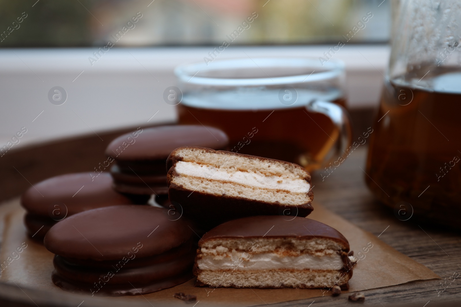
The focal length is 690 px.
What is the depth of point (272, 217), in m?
0.302
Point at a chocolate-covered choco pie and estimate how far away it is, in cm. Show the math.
Location: (272, 254)
Endpoints: (198, 254), (347, 254)
Apparent size = 347 - 198 = 149 px
Actual size ≈ 6.4 cm
Depth = focal length · actual size / apparent size = 690 · 6.4 / 149 = 29.6 cm
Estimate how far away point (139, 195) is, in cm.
34.1
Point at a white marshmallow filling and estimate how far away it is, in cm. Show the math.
Location: (268, 262)
Endpoints: (197, 261), (342, 262)
Apparent size = √((342 - 197)² + (262 - 261)²) = 145 px
Actual size ≈ 6.2 cm
Depth = focal length · actual size / apparent size = 690 · 6.2 / 145 = 29.5 cm
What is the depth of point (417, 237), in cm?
33.8
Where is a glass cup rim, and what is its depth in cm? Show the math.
Location: (258, 64)
Endpoints: (175, 73), (343, 68)
Apparent size = √((343 - 175)² + (73 - 68)²) = 168 px
Actual size ≈ 10.9 cm
Depth = focal length · actual size / apparent size = 690 · 10.9 / 168 = 44.8 cm
